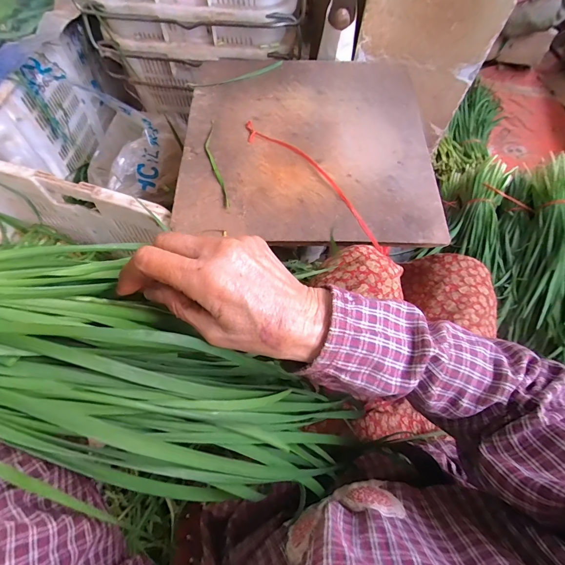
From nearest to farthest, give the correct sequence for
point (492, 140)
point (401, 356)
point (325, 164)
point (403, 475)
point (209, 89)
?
1. point (401, 356)
2. point (403, 475)
3. point (325, 164)
4. point (209, 89)
5. point (492, 140)

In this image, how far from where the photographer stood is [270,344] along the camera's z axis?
0.207m

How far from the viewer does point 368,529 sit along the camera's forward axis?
0.220m

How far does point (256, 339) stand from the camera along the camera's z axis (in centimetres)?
20.6

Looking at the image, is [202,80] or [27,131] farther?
[27,131]

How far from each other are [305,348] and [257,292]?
5.0 centimetres

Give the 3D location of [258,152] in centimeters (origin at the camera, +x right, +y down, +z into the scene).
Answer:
(-4.1, -22.3, 55.5)

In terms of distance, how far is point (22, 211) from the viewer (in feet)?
2.159

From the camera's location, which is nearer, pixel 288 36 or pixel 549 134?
pixel 288 36

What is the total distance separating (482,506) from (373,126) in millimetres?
560

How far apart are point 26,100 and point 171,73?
1.083 ft

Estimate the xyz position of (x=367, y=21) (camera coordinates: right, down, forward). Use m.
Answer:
(0.165, -0.510, 0.633)

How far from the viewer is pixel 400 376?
0.235 m

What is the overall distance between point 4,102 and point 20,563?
835 mm

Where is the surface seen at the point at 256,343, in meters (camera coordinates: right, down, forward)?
(-0.017, 0.039, 0.208)

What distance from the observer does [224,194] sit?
51.6 centimetres

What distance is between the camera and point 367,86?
0.637 m

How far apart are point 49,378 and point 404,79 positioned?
0.763 meters

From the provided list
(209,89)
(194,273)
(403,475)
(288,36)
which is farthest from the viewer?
(288,36)

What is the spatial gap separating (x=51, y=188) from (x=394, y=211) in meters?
0.582

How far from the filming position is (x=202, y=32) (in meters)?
0.731

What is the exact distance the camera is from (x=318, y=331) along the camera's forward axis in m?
0.213

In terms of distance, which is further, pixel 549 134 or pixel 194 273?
pixel 549 134
